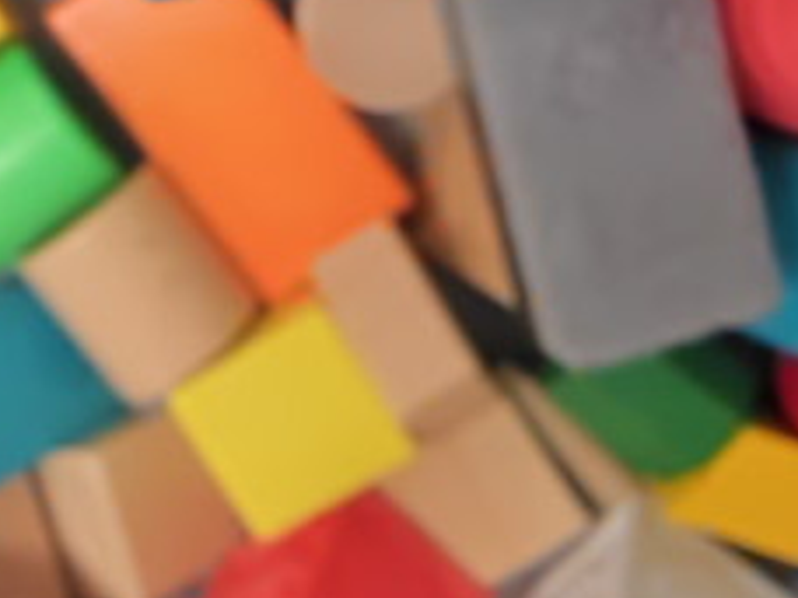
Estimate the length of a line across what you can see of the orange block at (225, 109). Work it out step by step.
Real span: about 4.5 cm
Endpoints: (154, 165), (301, 52)
Span in pixels = sqrt((301 - 154)^2 + (165 - 52)^2) = 185 px
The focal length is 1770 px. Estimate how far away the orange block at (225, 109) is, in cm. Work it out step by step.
Distance = focal length * real span / span in pixels = 1770 * 4.5 / 185 = 43.1 cm
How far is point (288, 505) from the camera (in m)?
0.427
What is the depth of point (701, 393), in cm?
41.9
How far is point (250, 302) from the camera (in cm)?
43.1
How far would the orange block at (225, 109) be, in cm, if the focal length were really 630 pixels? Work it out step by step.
Distance = focal length * real span / span in pixels = 630 * 4.5 / 185 = 15.3 cm
